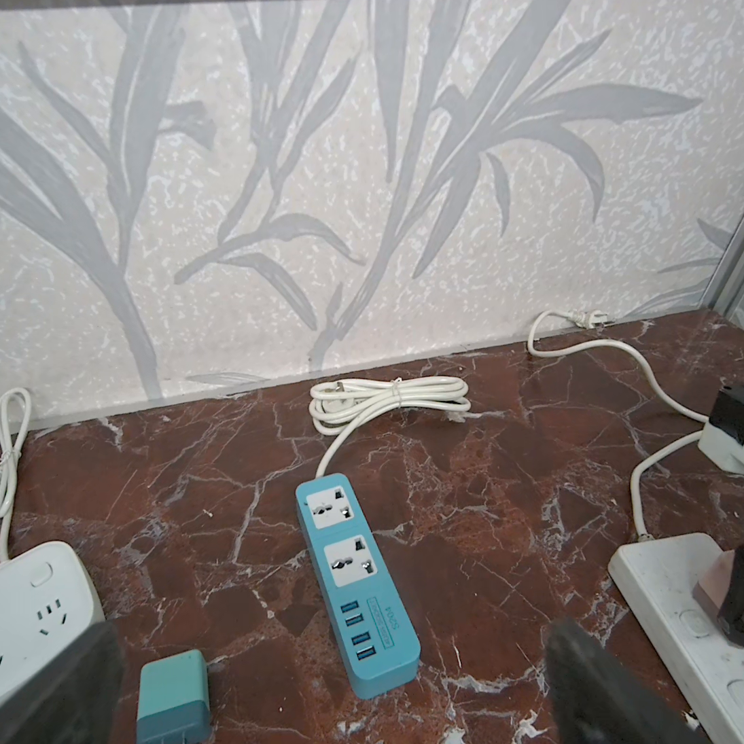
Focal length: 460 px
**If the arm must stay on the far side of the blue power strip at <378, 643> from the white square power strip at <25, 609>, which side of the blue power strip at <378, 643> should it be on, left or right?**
Right.

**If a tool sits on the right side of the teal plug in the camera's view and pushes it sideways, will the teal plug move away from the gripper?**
Yes.

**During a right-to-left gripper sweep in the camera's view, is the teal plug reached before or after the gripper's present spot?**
After.

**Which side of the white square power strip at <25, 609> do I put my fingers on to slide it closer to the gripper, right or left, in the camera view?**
Left.

